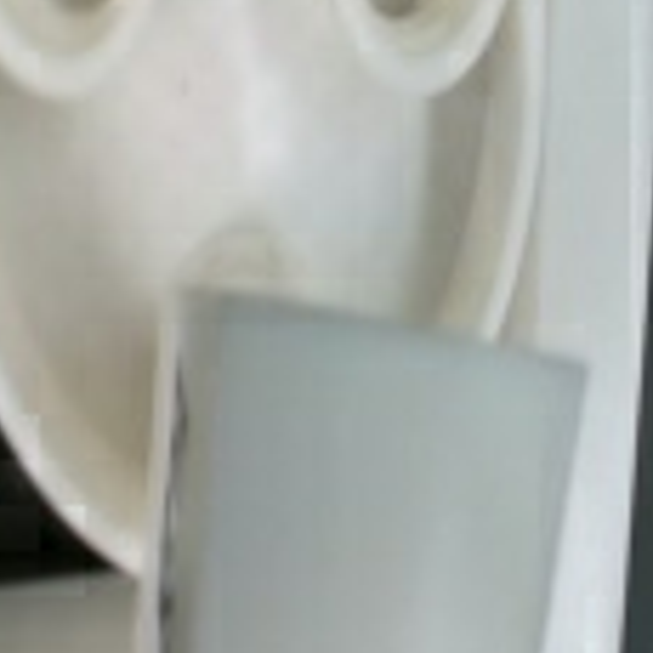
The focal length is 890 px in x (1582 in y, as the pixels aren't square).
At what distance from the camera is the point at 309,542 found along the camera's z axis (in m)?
0.09

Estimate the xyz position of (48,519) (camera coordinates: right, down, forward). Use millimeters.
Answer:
(-57, 22, 183)

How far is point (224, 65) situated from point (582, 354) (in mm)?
72

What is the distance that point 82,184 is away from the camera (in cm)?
16.5

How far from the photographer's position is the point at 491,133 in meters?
0.17

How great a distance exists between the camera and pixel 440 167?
17.4 centimetres

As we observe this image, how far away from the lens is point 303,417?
0.09 meters

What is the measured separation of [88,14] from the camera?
0.525 ft

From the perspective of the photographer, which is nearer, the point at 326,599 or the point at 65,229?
the point at 326,599

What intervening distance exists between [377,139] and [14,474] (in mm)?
82

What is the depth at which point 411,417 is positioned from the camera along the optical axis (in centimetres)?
9.2

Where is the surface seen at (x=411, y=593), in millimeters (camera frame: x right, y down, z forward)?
(9, 16, 95)

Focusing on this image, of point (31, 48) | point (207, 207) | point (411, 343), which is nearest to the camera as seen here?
point (411, 343)

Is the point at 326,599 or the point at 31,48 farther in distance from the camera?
the point at 31,48

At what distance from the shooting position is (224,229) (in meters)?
0.17

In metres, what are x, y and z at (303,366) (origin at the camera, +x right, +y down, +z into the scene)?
(-0.002, 0.002, 0.089)

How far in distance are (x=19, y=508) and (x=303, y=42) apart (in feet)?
0.26

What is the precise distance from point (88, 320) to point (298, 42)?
49 mm

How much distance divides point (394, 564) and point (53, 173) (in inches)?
3.71

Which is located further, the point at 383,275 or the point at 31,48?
the point at 383,275

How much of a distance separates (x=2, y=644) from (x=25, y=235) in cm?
4.6

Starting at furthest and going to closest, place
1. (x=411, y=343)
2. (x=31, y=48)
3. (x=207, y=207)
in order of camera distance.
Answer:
(x=207, y=207), (x=31, y=48), (x=411, y=343)

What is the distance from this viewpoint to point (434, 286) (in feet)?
0.58
